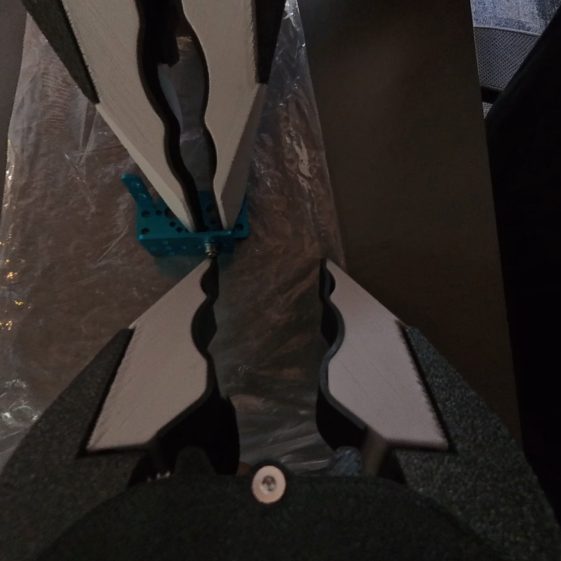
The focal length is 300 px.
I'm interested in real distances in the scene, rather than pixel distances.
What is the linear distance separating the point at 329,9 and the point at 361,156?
0.120 meters

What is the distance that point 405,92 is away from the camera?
206 mm

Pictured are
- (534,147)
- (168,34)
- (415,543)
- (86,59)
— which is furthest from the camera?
(534,147)

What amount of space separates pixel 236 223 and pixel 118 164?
0.251ft

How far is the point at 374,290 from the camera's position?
0.164 meters

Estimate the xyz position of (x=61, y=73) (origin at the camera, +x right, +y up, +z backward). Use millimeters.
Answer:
(-130, 122, -179)

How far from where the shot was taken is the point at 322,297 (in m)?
0.137

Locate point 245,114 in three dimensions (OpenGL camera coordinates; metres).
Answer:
(-0.014, 0.062, -0.115)

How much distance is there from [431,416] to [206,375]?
0.175ft

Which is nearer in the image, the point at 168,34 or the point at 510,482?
the point at 510,482

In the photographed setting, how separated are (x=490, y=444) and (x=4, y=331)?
0.188 meters

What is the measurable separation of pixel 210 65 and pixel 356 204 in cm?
10.3

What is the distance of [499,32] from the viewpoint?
1.162 ft

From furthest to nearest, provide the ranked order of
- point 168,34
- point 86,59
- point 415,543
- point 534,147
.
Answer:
point 534,147 > point 168,34 > point 86,59 > point 415,543

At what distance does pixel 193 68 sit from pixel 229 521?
229 mm

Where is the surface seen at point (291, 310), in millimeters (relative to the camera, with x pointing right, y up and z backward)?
(5, -16, -155)

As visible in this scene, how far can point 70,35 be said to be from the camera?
103 millimetres

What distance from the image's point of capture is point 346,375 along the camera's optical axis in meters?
0.076

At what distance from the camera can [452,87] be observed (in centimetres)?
21.2

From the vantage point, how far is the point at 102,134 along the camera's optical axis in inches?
6.73

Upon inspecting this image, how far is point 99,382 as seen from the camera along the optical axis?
0.072m

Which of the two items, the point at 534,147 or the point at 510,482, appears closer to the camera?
the point at 510,482
